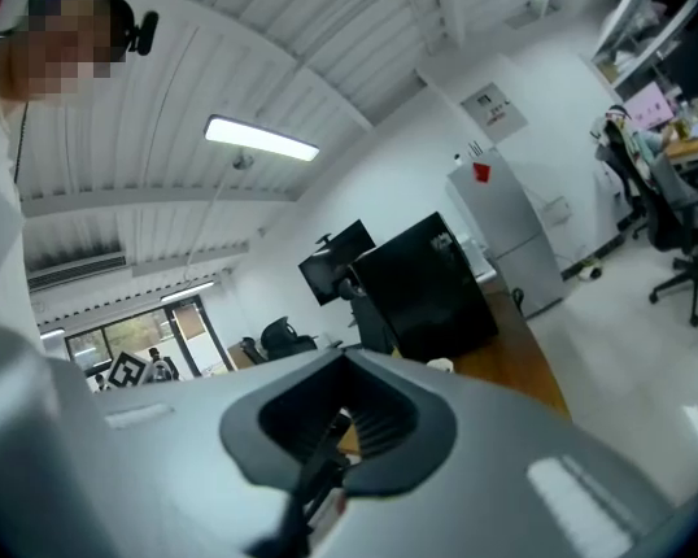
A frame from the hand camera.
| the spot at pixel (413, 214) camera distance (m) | 2.16 |
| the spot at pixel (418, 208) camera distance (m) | 2.11 |
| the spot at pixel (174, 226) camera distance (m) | 2.09 |
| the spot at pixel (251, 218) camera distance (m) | 3.14 |
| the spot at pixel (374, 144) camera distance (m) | 2.15 |
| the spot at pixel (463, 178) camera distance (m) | 1.36 |
